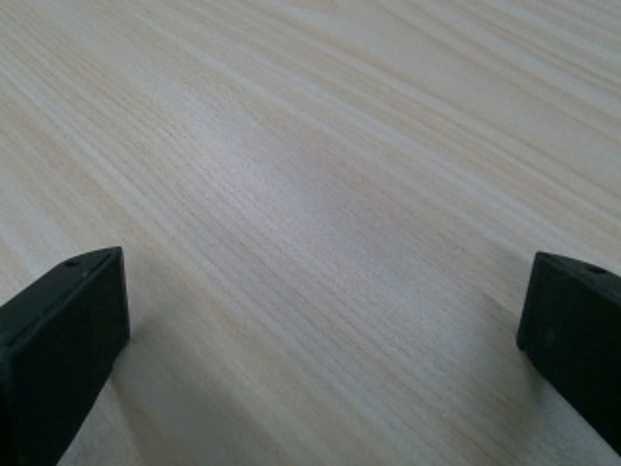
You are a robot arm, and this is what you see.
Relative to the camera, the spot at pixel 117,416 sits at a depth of 0.088 metres.
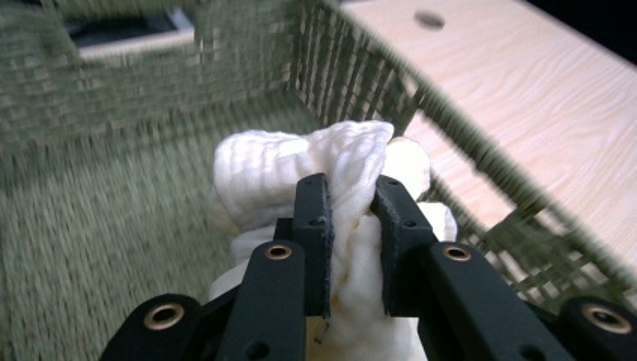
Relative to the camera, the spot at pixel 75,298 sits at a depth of 0.200 metres.
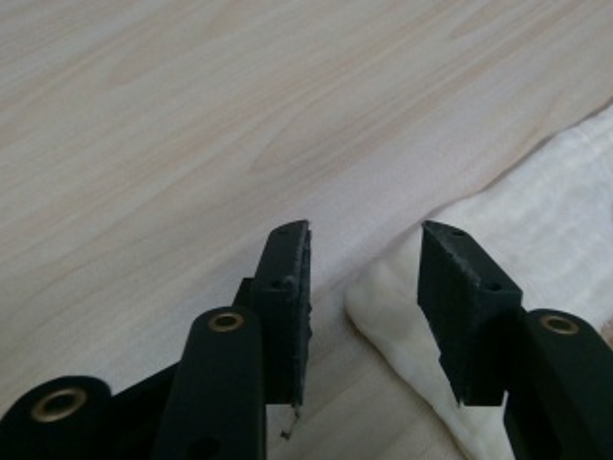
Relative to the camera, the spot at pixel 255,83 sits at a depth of 0.164 metres.
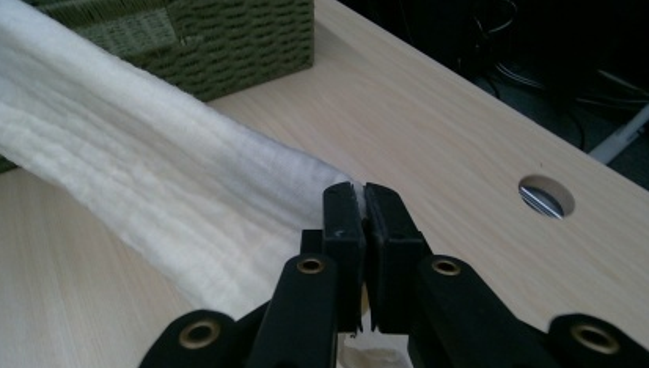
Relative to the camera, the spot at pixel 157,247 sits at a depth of 0.149 metres.
